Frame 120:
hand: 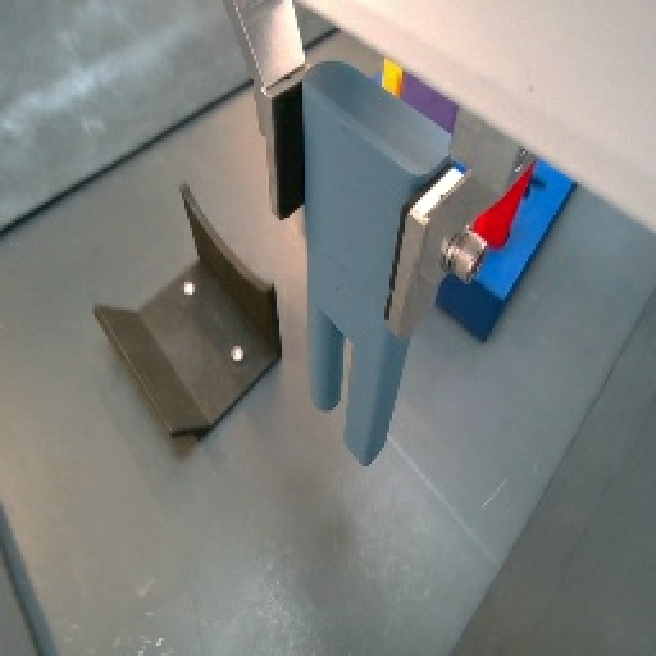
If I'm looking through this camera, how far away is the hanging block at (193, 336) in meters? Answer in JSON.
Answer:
{"result_m": 0.359}
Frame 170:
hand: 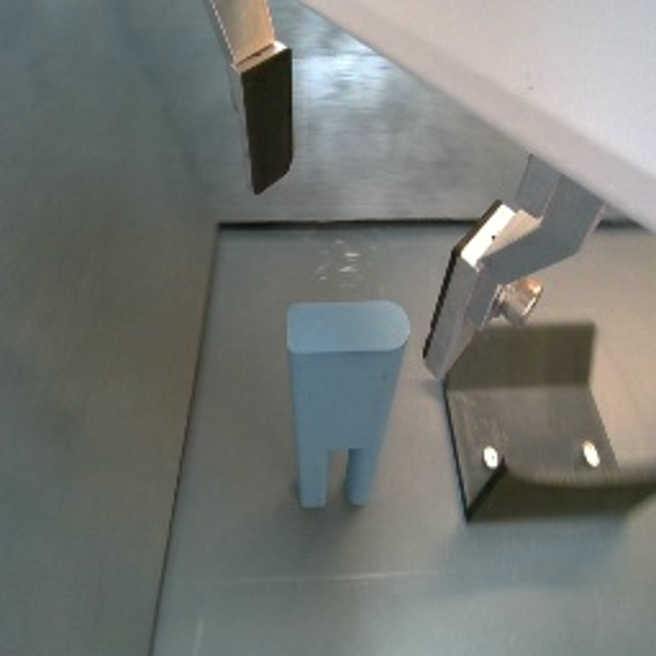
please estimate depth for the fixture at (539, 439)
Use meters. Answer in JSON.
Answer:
{"result_m": 0.304}
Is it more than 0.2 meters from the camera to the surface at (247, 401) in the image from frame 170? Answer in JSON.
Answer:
{"result": true}
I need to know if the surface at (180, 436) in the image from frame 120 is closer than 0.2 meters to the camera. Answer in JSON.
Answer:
{"result": false}
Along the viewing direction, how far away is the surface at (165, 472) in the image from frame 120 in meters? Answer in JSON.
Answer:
{"result_m": 0.312}
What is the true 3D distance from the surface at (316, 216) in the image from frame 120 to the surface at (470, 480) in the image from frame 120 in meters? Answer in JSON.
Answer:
{"result_m": 0.228}
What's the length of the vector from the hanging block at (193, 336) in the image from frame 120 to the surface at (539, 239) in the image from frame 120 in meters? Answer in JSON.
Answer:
{"result_m": 0.314}
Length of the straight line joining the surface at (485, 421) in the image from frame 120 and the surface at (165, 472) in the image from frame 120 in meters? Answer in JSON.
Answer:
{"result_m": 0.260}
